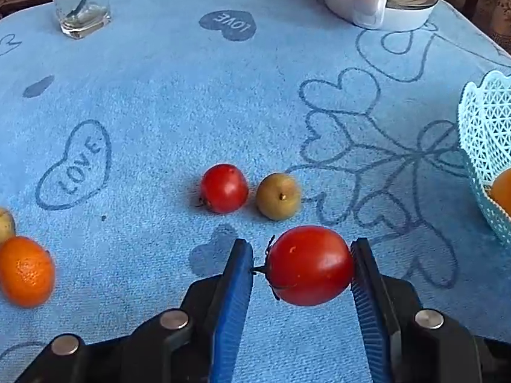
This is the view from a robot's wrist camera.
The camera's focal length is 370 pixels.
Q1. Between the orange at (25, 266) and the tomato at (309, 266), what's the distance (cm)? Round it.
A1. 15 cm

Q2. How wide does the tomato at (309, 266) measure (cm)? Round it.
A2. 3 cm

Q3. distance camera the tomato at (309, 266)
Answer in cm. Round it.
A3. 11 cm

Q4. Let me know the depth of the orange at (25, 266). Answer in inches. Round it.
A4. 6 in

